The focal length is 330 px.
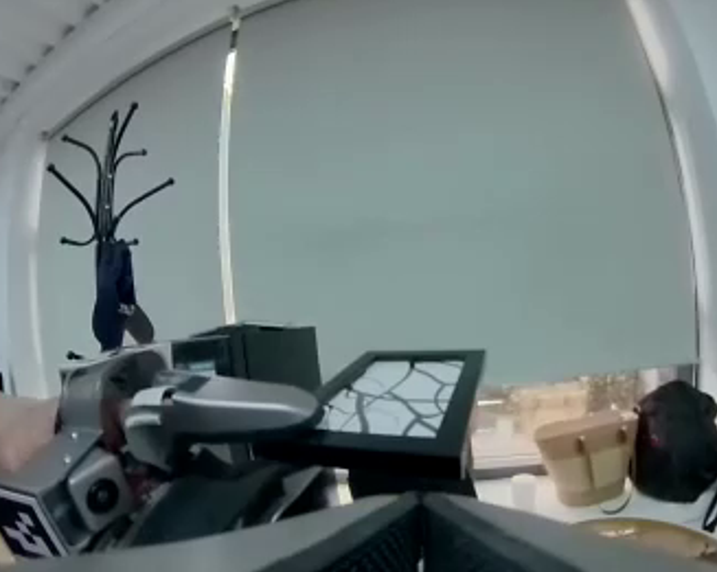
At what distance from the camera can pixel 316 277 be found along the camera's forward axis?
1.145m

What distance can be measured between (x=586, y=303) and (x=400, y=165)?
75.8 centimetres

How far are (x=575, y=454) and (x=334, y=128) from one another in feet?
4.325

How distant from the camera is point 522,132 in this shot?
3.195 ft

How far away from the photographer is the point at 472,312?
98.4 centimetres

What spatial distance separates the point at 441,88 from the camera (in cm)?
106.5

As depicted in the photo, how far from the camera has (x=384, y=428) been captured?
0.522 feet

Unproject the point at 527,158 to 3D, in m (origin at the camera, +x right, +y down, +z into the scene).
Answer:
(0.532, -0.430, 0.965)

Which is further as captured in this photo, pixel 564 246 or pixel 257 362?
pixel 564 246

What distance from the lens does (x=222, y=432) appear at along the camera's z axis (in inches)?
6.00

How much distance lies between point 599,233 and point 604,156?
27.3cm

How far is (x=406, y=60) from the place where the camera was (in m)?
1.112

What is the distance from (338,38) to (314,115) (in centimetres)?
36.1

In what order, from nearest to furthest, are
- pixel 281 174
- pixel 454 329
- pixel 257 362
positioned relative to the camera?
1. pixel 257 362
2. pixel 454 329
3. pixel 281 174

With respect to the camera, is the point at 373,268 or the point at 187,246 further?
the point at 187,246

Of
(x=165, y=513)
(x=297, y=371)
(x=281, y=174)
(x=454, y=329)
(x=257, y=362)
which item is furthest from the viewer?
(x=281, y=174)

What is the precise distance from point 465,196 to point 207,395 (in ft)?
3.325

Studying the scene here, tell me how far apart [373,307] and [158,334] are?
3.147 feet

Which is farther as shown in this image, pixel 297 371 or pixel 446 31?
pixel 446 31

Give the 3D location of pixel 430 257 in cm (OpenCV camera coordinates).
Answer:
(22.7, -9.3, 103.5)

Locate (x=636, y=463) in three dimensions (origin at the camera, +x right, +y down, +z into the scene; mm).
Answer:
(799, 513, 666)

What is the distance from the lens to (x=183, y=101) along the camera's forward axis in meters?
1.419

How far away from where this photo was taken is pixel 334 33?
121.1cm
